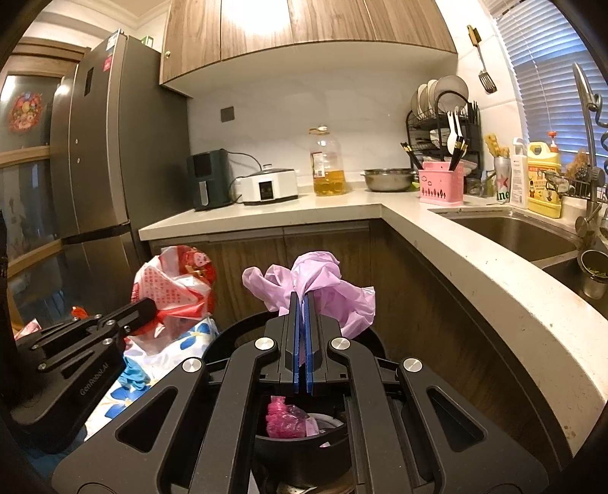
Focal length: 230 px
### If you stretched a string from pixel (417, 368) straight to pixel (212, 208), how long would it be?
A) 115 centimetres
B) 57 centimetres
A)

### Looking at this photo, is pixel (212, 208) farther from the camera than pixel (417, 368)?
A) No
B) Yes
B)

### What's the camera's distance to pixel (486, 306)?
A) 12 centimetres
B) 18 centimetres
B)

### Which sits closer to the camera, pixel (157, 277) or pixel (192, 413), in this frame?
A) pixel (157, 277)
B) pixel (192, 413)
B)

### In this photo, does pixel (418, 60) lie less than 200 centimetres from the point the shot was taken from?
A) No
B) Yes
B)

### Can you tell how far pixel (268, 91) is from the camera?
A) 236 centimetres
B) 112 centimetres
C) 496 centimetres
B)

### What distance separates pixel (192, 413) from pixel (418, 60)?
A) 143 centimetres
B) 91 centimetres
A)

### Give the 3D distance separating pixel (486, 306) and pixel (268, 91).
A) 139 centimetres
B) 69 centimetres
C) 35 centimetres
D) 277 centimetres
A)

